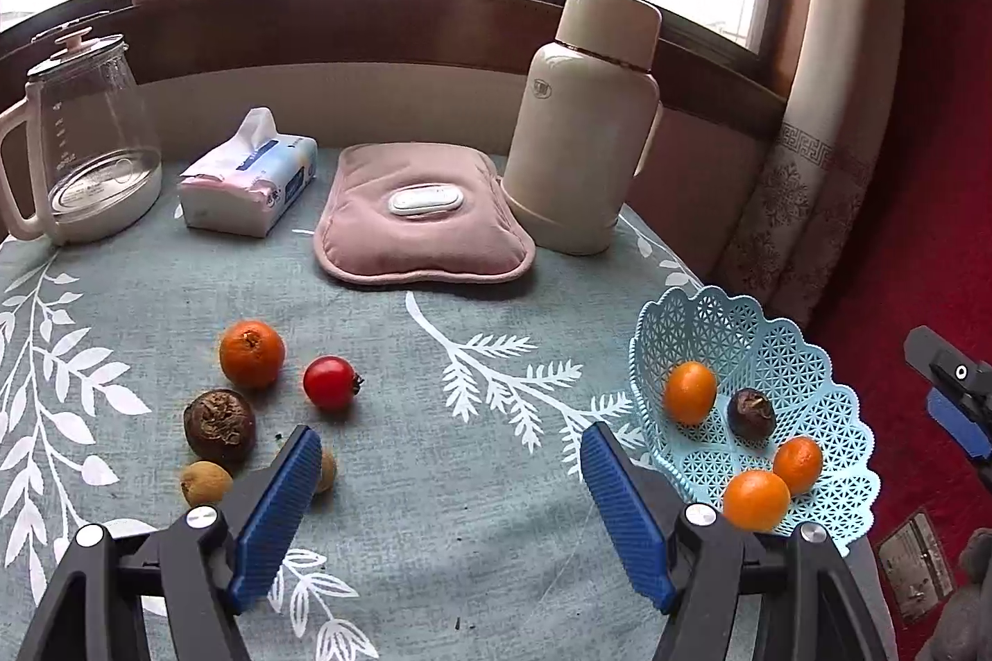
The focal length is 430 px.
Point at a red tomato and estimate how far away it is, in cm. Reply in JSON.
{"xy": [331, 382], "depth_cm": 21.8}
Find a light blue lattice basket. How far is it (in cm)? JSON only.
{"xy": [719, 324], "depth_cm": 28.2}
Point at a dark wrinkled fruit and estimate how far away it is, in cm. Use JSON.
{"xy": [220, 425], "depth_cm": 18.6}
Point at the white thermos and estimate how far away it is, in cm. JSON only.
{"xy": [584, 123], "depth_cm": 31.5}
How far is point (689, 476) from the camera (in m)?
0.22
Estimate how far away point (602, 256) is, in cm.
39.6
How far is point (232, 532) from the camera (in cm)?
6.8
